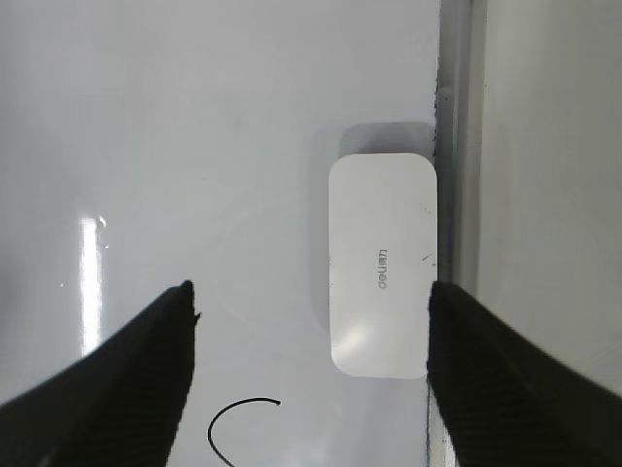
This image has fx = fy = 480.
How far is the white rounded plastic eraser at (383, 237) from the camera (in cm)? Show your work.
Actual span ≈ 12.9 cm
Endpoints: (383, 154), (383, 377)
Span in the image = 377 − 154 = 223 px
Depth = focal length × actual span ÷ span in the image = 480 × 12.9 ÷ 223 = 27.8 cm
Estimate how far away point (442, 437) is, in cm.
30.4
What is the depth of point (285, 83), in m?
0.299
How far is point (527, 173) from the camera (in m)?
0.289
